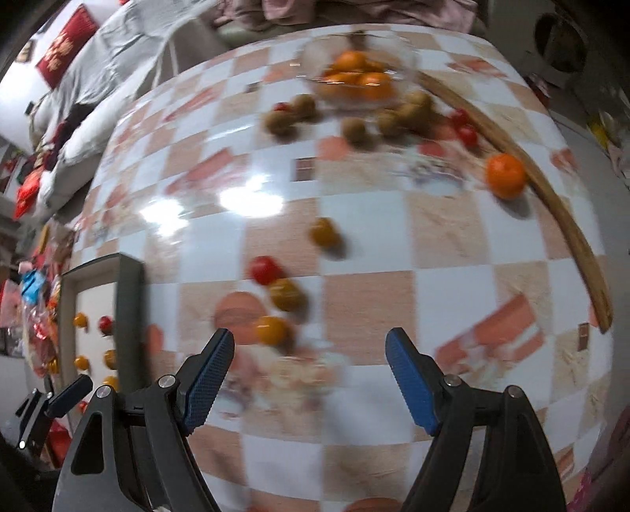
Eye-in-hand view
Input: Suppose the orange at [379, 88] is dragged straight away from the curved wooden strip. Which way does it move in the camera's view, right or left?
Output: Left
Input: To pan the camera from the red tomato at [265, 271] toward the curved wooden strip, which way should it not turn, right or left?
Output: Left
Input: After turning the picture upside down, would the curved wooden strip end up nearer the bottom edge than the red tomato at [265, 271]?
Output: Yes
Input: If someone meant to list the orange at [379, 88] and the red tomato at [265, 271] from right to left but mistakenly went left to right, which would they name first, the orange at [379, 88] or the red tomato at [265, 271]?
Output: The red tomato
